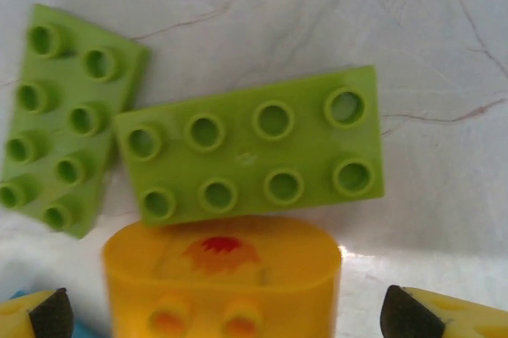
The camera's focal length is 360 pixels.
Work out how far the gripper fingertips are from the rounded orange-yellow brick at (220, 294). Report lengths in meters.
0.016
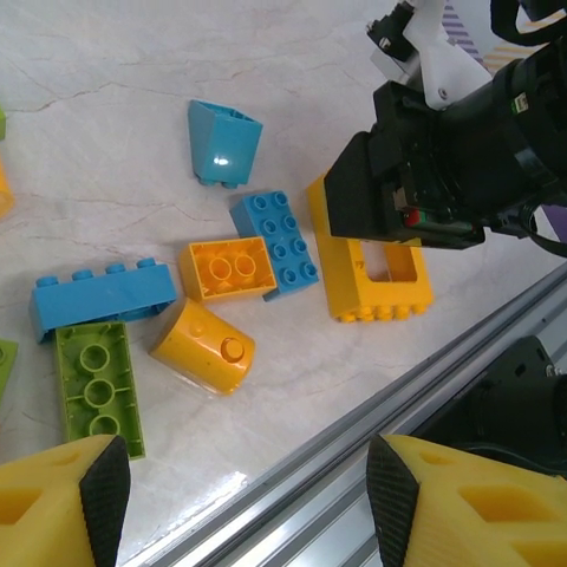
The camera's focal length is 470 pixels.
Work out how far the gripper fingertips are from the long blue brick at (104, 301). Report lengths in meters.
0.137
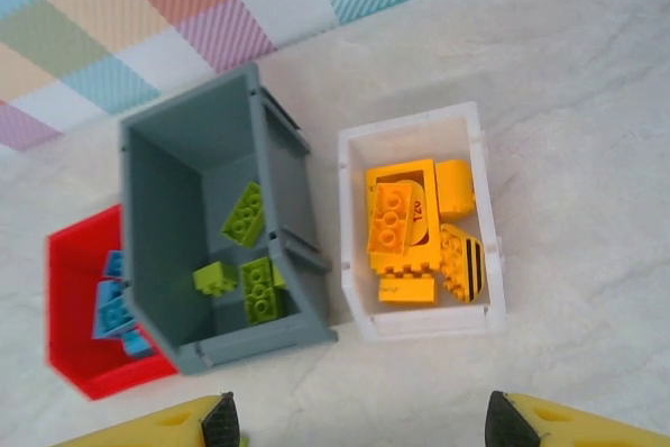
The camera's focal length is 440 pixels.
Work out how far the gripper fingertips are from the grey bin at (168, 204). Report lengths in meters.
0.413
